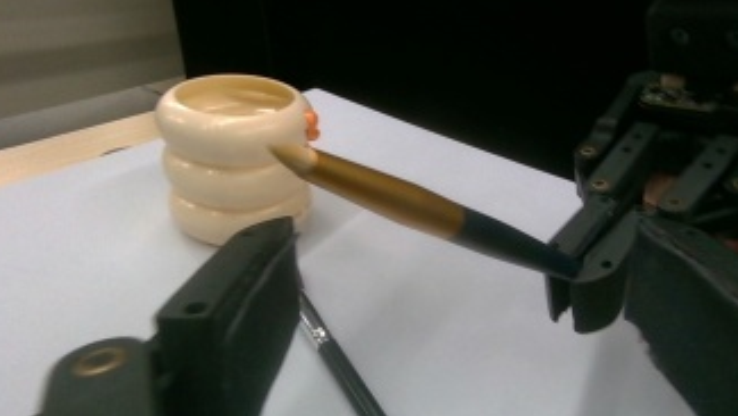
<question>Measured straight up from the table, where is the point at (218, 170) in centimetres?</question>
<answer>6.3 centimeters</answer>
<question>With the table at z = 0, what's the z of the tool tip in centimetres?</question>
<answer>16.2 centimeters</answer>
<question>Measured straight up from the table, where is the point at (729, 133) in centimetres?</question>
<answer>17.3 centimeters</answer>
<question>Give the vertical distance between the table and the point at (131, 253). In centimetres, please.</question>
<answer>0.0 centimeters</answer>
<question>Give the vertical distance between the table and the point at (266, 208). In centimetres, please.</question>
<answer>3.2 centimeters</answer>
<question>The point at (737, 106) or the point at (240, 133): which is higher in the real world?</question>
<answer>the point at (737, 106)</answer>
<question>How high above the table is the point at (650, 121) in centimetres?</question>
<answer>16.6 centimeters</answer>
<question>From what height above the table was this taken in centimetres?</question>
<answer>22.9 centimeters</answer>
